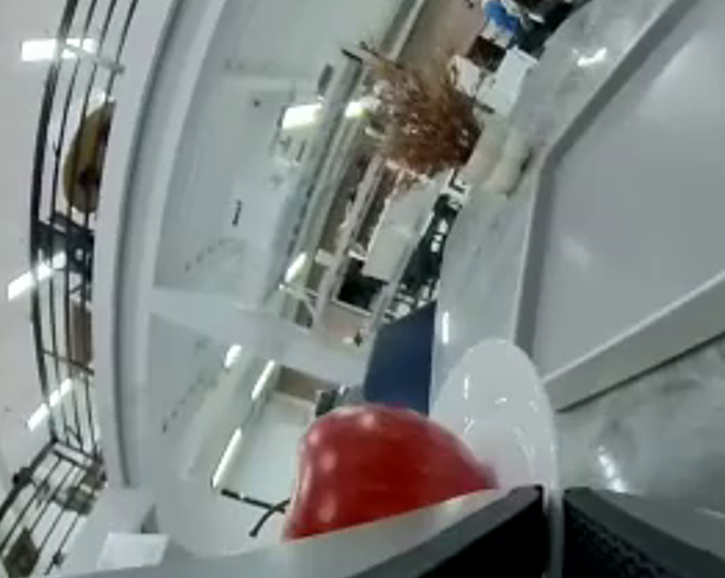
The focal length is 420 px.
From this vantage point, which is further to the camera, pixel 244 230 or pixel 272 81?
pixel 272 81

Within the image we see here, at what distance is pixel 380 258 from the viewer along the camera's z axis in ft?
9.645

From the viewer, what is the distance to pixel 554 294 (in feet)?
0.906

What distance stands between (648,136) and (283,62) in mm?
4428

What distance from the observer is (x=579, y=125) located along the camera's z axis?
1.051 ft

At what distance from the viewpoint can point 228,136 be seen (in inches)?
151.28

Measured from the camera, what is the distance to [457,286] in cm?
70.9

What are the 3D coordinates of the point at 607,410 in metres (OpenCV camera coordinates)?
(0.122, 0.066, 0.186)

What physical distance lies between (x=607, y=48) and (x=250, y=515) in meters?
6.673

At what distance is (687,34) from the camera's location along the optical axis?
197mm

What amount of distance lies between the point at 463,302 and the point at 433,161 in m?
0.214

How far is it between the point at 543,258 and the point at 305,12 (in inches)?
171.74

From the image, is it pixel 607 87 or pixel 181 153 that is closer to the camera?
pixel 607 87

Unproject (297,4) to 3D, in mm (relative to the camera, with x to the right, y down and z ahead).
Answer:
(-759, -2487, 3575)

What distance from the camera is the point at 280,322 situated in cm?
322.5

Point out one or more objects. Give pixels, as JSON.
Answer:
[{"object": "plate", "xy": [491, 402]}, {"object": "apple", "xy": [380, 463]}]

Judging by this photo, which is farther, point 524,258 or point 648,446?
point 524,258

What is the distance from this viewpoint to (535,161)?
518mm
